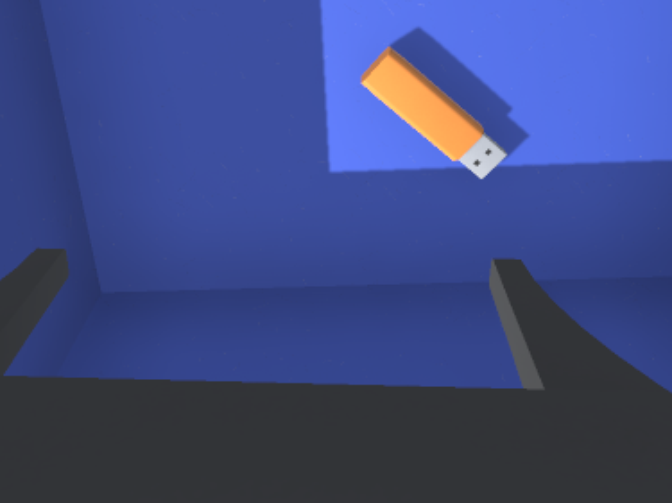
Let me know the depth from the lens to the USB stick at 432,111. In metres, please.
about 0.237 metres
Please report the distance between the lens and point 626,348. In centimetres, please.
about 24.3 centimetres
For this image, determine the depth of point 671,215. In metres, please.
about 0.265 metres
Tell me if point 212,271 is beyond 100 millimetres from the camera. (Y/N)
Y
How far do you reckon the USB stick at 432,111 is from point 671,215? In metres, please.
about 0.098 metres
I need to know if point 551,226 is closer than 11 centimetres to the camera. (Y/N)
N
